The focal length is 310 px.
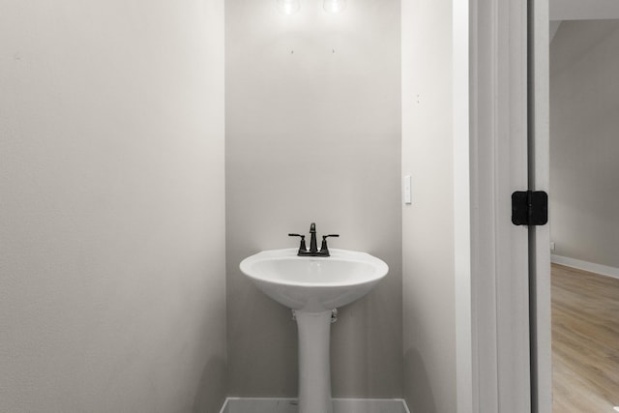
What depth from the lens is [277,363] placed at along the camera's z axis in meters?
1.55

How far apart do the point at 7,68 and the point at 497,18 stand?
102 centimetres

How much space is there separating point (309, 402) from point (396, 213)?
0.93 m

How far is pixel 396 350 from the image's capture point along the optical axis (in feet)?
5.02

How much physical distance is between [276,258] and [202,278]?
1.06 ft

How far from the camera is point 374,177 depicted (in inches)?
61.2

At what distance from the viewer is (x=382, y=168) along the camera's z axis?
5.10 ft

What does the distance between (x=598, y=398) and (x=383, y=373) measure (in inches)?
41.8

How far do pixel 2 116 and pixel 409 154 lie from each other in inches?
52.8

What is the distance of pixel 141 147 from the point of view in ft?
2.83

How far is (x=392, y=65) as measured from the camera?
5.12 feet

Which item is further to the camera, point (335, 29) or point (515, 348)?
point (335, 29)

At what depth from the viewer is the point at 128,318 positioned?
2.60 feet

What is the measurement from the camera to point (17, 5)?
20.3 inches

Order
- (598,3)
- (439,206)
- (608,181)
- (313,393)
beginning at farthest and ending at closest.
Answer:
(608,181) > (598,3) > (313,393) > (439,206)

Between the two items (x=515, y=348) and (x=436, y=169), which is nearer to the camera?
(x=515, y=348)

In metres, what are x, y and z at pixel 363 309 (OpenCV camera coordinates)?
(0.27, 0.51, 1.54)

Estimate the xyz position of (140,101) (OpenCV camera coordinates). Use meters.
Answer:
(-0.47, -0.29, 0.86)

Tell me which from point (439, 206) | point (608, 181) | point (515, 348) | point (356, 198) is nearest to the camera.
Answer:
point (515, 348)

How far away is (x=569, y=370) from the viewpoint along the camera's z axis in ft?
5.81

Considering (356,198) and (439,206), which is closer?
(439,206)

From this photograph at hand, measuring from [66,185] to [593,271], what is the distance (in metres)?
5.71

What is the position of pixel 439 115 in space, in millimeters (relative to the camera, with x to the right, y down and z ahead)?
(442, -309, 1049)
